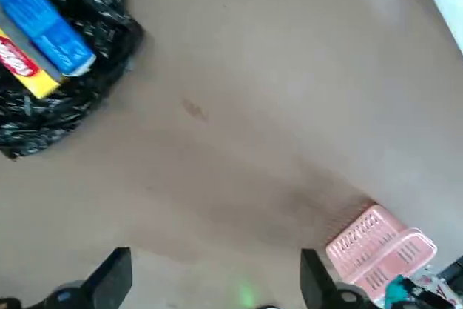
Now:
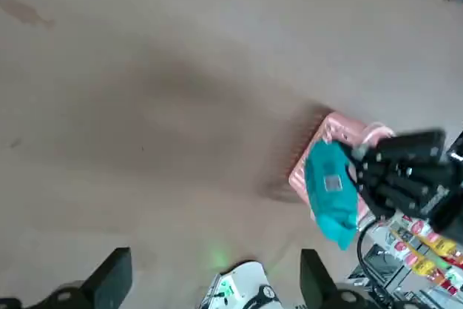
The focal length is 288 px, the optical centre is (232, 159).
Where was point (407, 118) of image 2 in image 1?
[437, 218]
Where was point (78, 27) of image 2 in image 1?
[222, 122]
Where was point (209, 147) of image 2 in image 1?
[275, 212]
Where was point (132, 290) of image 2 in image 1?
[176, 308]
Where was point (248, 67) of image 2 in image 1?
[324, 163]
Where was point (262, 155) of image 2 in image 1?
[311, 226]
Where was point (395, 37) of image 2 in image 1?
[442, 157]
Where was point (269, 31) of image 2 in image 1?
[347, 141]
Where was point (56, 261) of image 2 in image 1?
[136, 272]
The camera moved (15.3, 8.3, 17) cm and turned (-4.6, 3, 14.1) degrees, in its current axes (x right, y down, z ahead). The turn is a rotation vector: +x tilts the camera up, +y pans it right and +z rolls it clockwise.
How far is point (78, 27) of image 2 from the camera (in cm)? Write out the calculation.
Same point in image 1: (222, 122)
Lens distortion: small
Corrected for the turn = (222, 122) rotated by (4.6, -3, -14.1) degrees = (195, 104)
Parallax in x = 195 - 78 = 117 px
Pixels from centre = 195 - 232 = -37 px
Depth = (focal length × move right - pixels from centre × move ahead) / parallax = (288 × 15.3 - (-37) × 17) / 117 = (4406.4 - (-629)) / 117 = 5035.4 / 117 = 43.0 cm
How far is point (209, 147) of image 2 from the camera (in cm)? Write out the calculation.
Same point in image 1: (275, 212)
Lens distortion: small
Corrected for the turn = (275, 212) rotated by (4.6, -3, -14.1) degrees = (268, 178)
Parallax in x = 268 - 209 = 59 px
Pixels from centre = 268 - 232 = 36 px
Depth = (focal length × move right - pixels from centre × move ahead) / parallax = (288 × 15.3 - 36 × 17) / 59 = (4406.4 - 612) / 59 = 3794.4 / 59 = 64.3 cm
